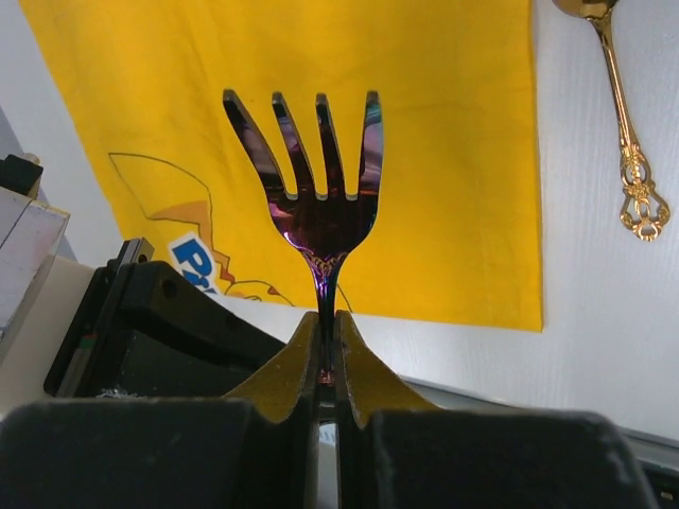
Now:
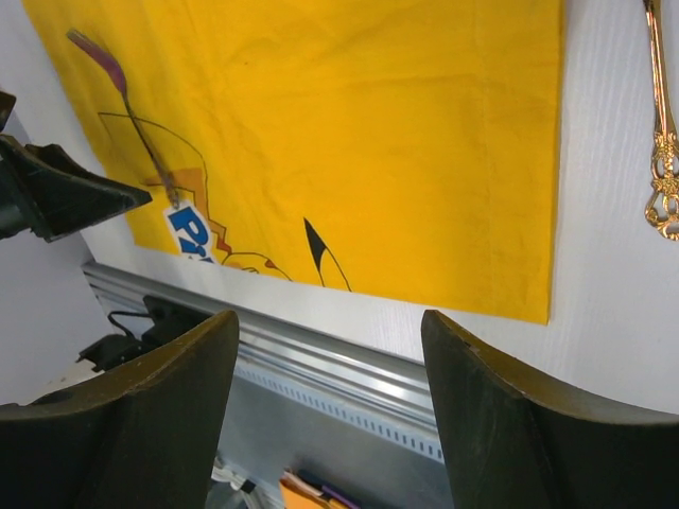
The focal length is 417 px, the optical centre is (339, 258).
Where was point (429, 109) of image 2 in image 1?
[420, 134]
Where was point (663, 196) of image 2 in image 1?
[634, 201]
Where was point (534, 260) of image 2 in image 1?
[524, 269]
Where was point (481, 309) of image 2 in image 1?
[478, 321]
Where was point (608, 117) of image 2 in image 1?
[579, 132]
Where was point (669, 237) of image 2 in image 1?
[645, 238]
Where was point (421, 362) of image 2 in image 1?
[424, 382]
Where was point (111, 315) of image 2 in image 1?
hidden
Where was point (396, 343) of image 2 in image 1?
[399, 363]
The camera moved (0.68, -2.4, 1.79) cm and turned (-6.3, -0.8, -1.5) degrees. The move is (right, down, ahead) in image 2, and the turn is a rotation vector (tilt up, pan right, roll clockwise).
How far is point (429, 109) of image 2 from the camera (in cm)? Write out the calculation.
In image 1: (420, 134)
Lens distortion: small
Without the rotation = (420, 134) rotated by (6.3, 0.8, 1.5) degrees = (433, 84)
Shift in y = 84 − 109 = -25 px
Pixels from centre = 84 − 258 = -174 px
Depth = (focal length × move down − pixels from centre × move ahead) / shift = (417 × (-2.4) − (-174) × 1.79) / (-25) = (-1000.8 − (-311.46)) / (-25) = -689.34 / (-25) = 27.6 cm
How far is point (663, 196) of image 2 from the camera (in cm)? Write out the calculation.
In image 1: (634, 201)
Lens distortion: small
Without the rotation = (634, 201) rotated by (6.3, 0.8, 1.5) degrees = (651, 161)
Shift in y = 161 − 196 = -35 px
Pixels from centre = 161 − 258 = -97 px
Depth = (focal length × move down − pixels from centre × move ahead) / shift = (417 × (-2.4) − (-97) × 1.79) / (-35) = (-1000.8 − (-173.63)) / (-35) = -827.17 / (-35) = 23.6 cm
